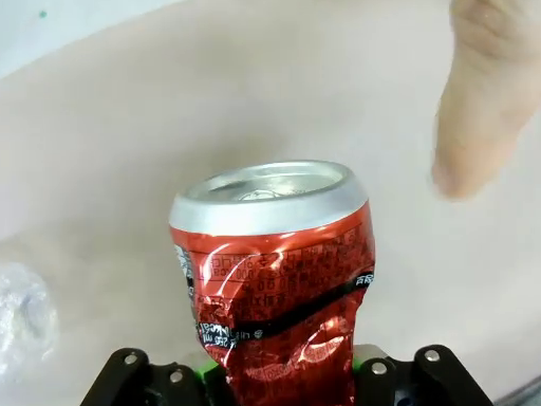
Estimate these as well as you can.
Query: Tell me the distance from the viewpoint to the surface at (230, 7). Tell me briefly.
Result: 14.5 centimetres or so.
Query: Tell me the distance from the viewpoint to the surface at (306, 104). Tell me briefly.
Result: 15.9 centimetres or so.
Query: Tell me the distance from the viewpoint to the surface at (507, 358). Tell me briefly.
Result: 20.9 centimetres or so.
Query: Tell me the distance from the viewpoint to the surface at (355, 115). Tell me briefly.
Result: 16.2 centimetres or so.
